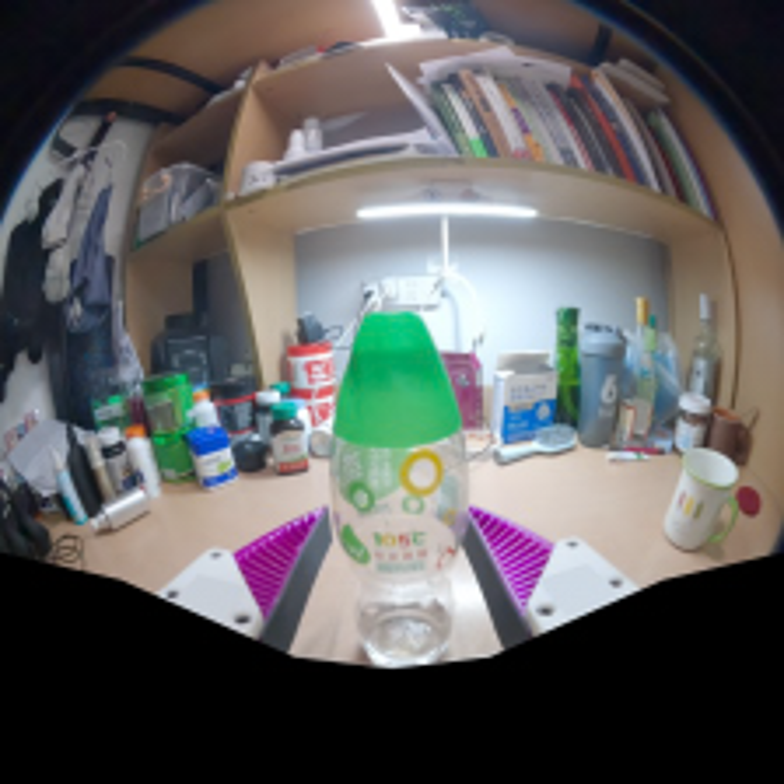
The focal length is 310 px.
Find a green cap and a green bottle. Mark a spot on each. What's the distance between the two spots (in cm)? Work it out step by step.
Green cap: pixel (397, 390), depth ≈ 10.9 cm
Green bottle: pixel (397, 470), depth ≈ 10.6 cm
Difference across the image ≈ 2.9 cm
Depth difference = 10.9 - 10.6 = 0.3 cm
Distance = sqrt(difference across the image^2 + depth difference^2) = sqrt(2.9^2 + 0.3^2) = 2.9 cm
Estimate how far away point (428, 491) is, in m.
0.108
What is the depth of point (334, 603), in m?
0.213
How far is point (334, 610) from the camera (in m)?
0.205
